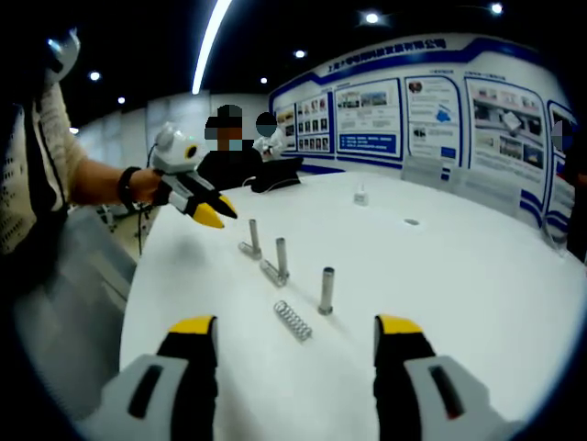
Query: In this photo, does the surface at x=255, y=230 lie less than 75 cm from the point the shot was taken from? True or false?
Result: true
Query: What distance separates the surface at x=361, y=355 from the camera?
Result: The surface at x=361, y=355 sits about 14 cm away.
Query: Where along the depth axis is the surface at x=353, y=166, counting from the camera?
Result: I'd say 261 cm.
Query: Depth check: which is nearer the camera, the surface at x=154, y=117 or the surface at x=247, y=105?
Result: It's the surface at x=154, y=117.
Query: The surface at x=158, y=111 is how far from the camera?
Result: It's roughly 282 cm from the lens.
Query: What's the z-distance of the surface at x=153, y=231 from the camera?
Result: It's about 42 cm away.
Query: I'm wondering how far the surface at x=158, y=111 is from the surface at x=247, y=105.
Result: Just about 216 cm.
